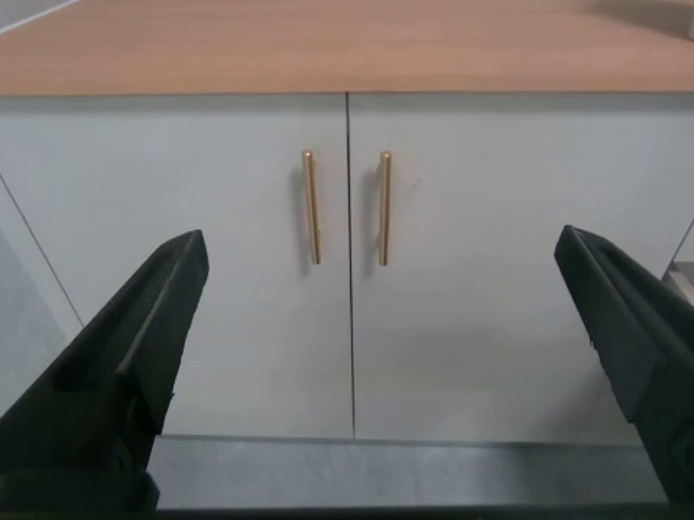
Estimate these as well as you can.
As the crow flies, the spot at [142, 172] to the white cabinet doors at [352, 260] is 271mm.
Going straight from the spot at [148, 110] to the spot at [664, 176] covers 564mm.
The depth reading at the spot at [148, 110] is 491mm.
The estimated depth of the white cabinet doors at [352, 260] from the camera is 615mm.
